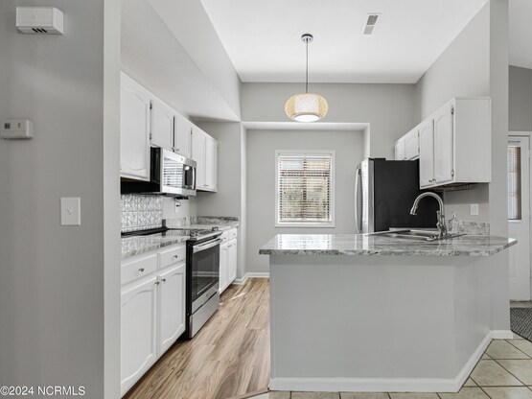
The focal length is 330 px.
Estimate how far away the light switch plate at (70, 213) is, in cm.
139.2
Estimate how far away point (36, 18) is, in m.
1.331
